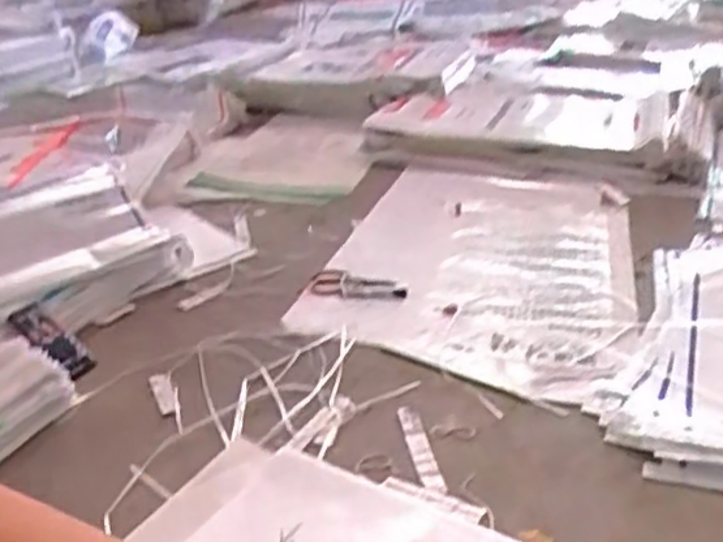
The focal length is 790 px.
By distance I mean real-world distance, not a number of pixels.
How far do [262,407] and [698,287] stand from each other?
942 mm

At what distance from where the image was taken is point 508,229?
197.8 cm

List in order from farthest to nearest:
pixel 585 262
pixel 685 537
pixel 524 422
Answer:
pixel 585 262
pixel 524 422
pixel 685 537

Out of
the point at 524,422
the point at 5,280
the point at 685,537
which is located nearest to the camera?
the point at 685,537

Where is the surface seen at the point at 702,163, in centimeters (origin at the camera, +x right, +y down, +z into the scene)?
(92.2, -29.0, 212.5)

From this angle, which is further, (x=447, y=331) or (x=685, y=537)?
(x=447, y=331)

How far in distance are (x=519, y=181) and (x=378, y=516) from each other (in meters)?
1.335

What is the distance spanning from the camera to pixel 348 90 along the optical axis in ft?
8.642

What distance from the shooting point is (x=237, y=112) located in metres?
2.852

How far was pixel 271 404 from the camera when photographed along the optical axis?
1.357 meters

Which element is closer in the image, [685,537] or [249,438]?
[685,537]

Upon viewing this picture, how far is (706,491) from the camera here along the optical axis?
44.23 inches

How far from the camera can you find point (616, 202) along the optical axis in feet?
6.750

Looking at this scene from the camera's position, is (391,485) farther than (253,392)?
No

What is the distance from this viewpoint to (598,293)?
164.9cm

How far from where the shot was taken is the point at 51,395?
4.491 feet

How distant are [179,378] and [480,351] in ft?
1.915

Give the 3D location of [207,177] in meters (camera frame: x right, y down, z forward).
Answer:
(-0.479, -0.290, 2.449)

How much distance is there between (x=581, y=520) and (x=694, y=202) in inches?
47.76

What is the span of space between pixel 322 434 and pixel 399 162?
122.4cm

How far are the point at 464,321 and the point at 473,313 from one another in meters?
0.036

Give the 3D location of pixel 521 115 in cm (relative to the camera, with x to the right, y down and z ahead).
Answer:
(49.7, -48.3, 244.0)

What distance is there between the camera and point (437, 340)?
1507 millimetres
